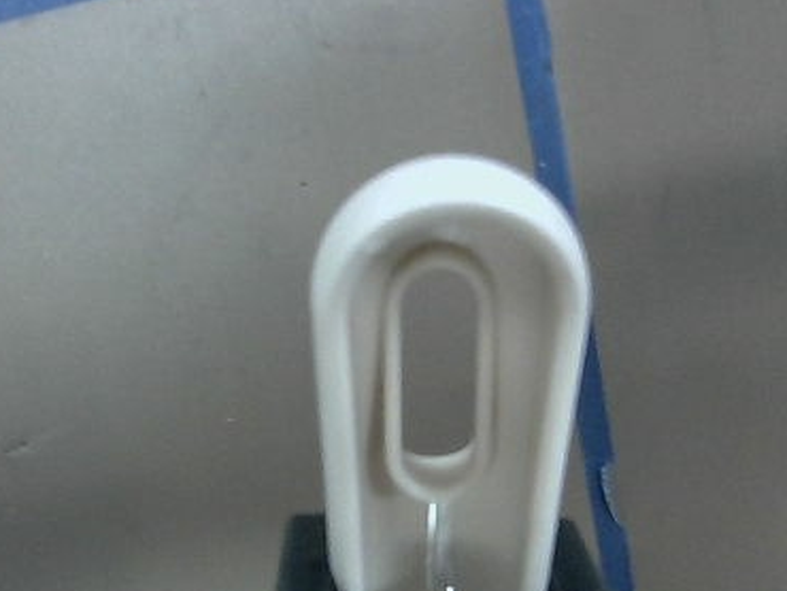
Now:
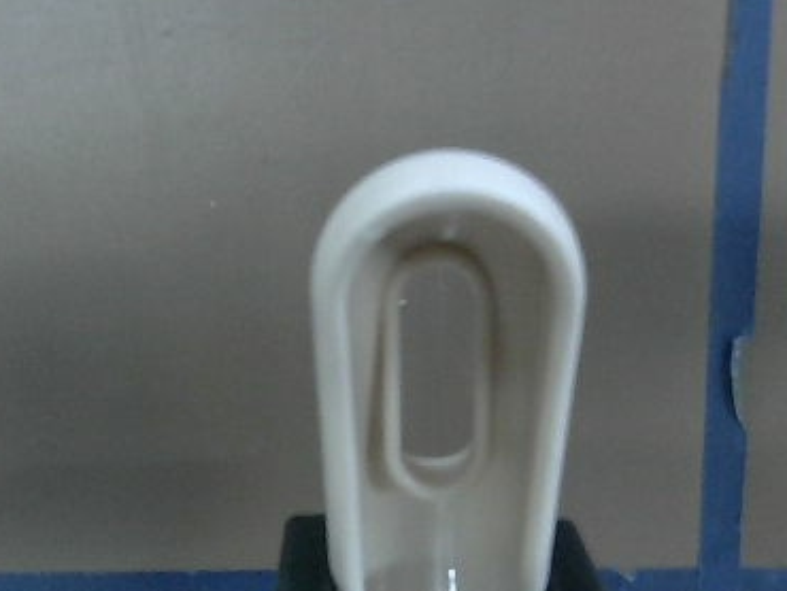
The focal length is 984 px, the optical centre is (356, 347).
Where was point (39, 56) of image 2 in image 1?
[102, 339]
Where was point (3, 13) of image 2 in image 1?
[75, 315]
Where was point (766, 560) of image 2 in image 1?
out of view
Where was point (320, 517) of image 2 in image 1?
on the gripper
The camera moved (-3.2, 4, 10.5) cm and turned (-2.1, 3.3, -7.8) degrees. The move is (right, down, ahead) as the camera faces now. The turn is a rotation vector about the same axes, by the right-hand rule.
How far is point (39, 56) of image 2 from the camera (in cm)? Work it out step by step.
Match in image 1: (102, 339)
Lens distortion: small
With the camera's turn undone = (102, 339) rotated by (2.1, -3.3, 7.8) degrees = (46, 264)
Parallax in y = 264 - 56 = 208 px
Pixels from centre = 264 - 347 = -83 px
Depth = (focal length * move down - pixels from centre * move ahead) / parallax = (984 * 4 - (-83) * 10.5) / 208 = (3936 - (-871.5)) / 208 = 4807.5 / 208 = 23.1 cm
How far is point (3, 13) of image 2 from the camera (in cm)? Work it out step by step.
Match in image 1: (75, 315)
Lens distortion: small
With the camera's turn undone = (75, 315) rotated by (2.1, -3.3, 7.8) degrees = (22, 235)
Parallax in y = 235 - 13 = 222 px
Pixels from centre = 235 - 347 = -112 px
Depth = (focal length * move down - pixels from centre * move ahead) / parallax = (984 * 4 - (-112) * 10.5) / 222 = (3936 - (-1176)) / 222 = 5112 / 222 = 23.0 cm
